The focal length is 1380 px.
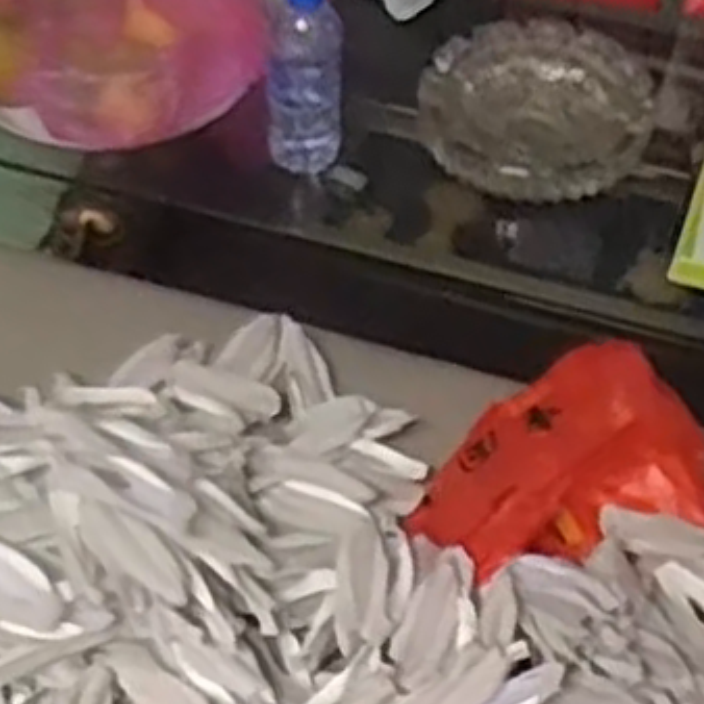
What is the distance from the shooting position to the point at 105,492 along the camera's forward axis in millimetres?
943

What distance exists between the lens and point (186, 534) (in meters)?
0.948

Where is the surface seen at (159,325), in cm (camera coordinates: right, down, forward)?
(-19.8, -2.7, 140.8)

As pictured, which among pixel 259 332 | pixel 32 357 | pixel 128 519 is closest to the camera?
pixel 128 519

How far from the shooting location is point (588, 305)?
75.33 inches

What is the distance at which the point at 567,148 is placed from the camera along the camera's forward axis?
4.728 ft

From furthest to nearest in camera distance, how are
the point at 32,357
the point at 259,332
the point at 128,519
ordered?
1. the point at 32,357
2. the point at 259,332
3. the point at 128,519

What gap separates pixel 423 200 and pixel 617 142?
509 millimetres

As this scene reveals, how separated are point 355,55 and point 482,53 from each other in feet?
1.446

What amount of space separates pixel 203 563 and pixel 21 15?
0.742 meters

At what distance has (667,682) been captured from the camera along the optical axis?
3.331ft

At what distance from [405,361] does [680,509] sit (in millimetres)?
283

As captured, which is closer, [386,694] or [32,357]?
[386,694]

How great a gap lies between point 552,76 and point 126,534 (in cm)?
73.0

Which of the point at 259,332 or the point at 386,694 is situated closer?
the point at 386,694

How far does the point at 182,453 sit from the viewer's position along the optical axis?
994 millimetres

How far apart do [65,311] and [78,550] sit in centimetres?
50.3

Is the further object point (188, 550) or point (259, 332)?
point (259, 332)

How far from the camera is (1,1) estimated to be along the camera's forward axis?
1438 millimetres

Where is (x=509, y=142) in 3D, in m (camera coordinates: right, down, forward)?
(0.153, -0.204, 1.396)

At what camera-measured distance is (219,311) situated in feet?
4.644

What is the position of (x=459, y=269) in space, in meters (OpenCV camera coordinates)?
(0.146, -0.111, 1.926)

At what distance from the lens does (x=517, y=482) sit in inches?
39.86
